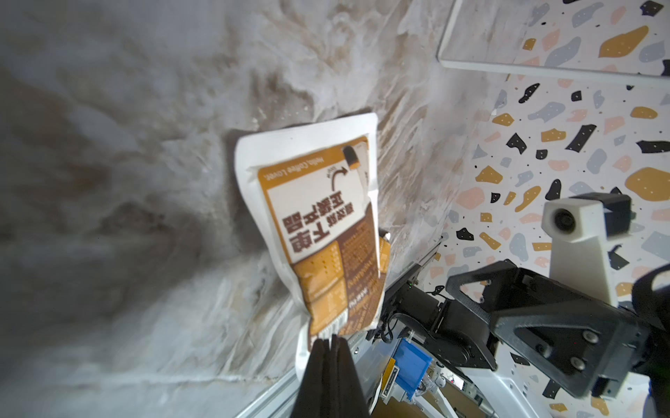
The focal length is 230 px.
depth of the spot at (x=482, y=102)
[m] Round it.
Close to 0.39m.
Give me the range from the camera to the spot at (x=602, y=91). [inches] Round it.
I'd estimate 18in.
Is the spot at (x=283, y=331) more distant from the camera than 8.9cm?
yes
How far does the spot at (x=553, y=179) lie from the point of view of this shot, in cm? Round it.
Its depth is about 51cm.
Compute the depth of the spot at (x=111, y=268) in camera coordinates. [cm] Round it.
Roughly 7cm from the viewpoint.
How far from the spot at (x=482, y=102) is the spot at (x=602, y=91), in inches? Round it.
11in or so.
